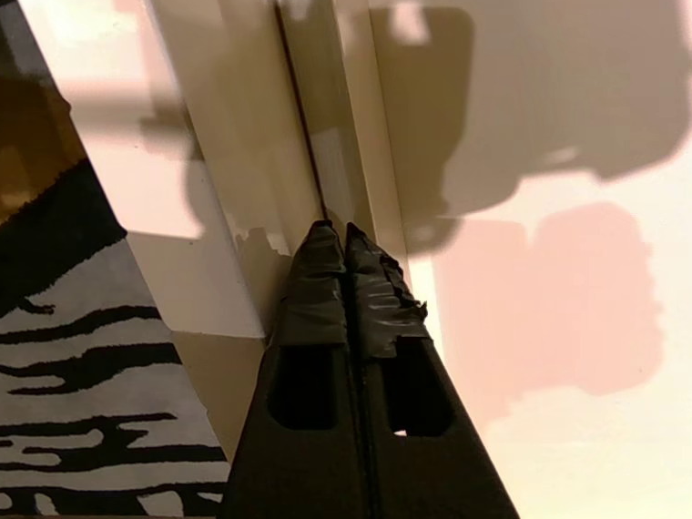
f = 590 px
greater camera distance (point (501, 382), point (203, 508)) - point (203, 508)
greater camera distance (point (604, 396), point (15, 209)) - point (15, 209)
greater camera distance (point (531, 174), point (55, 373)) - point (55, 373)
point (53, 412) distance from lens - 77.4 cm
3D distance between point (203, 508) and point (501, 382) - 74.8 cm
